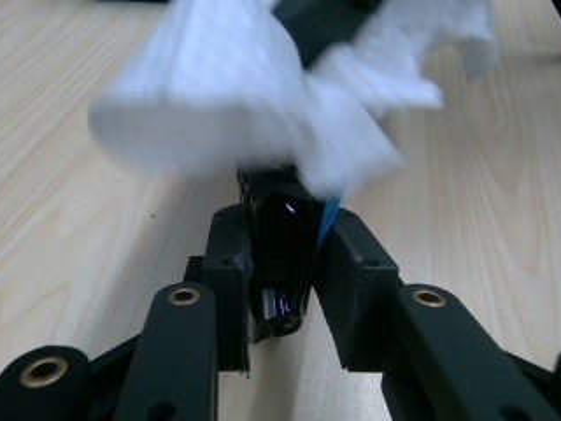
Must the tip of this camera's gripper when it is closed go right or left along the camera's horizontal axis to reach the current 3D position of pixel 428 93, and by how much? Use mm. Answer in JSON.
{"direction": "right", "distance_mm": 31}

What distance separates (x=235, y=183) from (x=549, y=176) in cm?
15.0

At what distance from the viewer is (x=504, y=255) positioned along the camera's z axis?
15.9 centimetres

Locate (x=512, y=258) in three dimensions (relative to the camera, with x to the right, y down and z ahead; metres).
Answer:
(0.092, 0.019, 0.158)

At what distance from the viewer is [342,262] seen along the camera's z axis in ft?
0.267

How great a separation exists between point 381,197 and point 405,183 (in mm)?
16

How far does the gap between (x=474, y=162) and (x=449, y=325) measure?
0.151 meters

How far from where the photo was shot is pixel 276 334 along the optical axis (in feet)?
0.305

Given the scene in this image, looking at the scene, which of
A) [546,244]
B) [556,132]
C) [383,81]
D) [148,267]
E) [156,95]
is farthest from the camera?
[556,132]

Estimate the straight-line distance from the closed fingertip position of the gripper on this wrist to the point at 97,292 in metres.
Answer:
0.071

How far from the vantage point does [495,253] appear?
0.159m

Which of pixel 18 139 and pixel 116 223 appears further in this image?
pixel 18 139

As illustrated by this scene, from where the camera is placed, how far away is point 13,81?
20.2 cm

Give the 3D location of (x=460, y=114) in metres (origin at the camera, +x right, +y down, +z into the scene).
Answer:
(0.098, -0.052, 0.217)

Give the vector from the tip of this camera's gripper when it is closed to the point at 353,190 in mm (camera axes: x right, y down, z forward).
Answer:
(32, -17, 60)

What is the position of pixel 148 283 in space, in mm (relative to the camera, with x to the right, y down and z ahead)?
(-48, 27, 135)

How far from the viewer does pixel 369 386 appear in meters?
0.122

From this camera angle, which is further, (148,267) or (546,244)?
(546,244)

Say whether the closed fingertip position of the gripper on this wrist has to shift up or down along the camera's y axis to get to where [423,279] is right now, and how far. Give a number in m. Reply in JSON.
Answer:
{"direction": "down", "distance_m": 0.019}

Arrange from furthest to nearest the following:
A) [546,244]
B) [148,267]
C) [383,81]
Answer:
1. [546,244]
2. [148,267]
3. [383,81]

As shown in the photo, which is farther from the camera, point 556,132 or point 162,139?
point 556,132

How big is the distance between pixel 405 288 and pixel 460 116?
0.172 metres

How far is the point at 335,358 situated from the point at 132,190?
0.107 metres

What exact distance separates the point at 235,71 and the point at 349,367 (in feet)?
0.205

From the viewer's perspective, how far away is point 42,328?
121 millimetres

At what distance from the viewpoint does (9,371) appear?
0.169 ft

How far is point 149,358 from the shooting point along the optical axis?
2.10 inches
